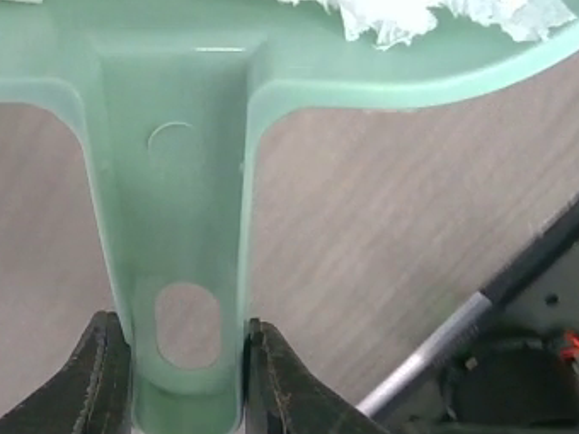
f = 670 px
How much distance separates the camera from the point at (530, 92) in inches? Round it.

The camera sees the point at (530, 92) at a depth of 12 inches.

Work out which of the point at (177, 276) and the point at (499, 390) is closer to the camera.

In this photo, of the point at (177, 276) and the point at (499, 390), the one closer to the camera is the point at (177, 276).

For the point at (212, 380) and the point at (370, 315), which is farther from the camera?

Depth comparison of the point at (212, 380) and the point at (370, 315): the farther is the point at (370, 315).

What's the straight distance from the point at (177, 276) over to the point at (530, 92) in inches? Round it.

Measured in 3D, the distance from the point at (177, 276) to the point at (530, 92) is 9 inches.

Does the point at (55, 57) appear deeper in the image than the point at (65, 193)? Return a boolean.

false

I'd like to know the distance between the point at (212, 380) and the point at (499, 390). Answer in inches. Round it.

The Euclidean distance from the point at (212, 380) to the point at (499, 390) measures 9 inches.

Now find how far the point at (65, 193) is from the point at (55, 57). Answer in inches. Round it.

Measured point to point, the point at (55, 57) and the point at (65, 193) are 9 inches apart.

